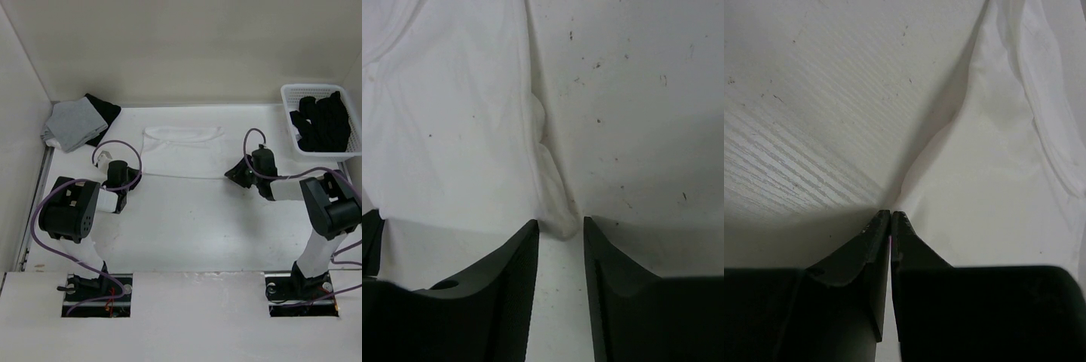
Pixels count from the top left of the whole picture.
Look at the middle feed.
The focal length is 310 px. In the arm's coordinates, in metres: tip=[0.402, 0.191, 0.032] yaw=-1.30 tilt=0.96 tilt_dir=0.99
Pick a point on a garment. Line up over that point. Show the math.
Garment: pixel (454, 128)
Where the gripper would land: (571, 220)
Error right in the image ≈ -0.113 m
Error up in the image ≈ 0.047 m
Image right, in the arm's axes = (cos(yaw), sin(yaw)) = (cos(-1.30), sin(-1.30)) = (0.267, -0.964)
Image up, in the arm's axes = (-sin(yaw), cos(yaw)) = (0.964, 0.267)
Move = error right * image right + error up * image up = -0.113 * (0.267, -0.964) + 0.047 * (0.964, 0.267) = (0.015, 0.121) m
New position = tip + move = (0.402, 0.191) + (0.015, 0.121) = (0.417, 0.312) m
Distance to move = sqrt(0.015^2 + 0.121^2) = 0.122 m
Already lined up (within 0.02 m)? 0.122 >= 0.02, so no
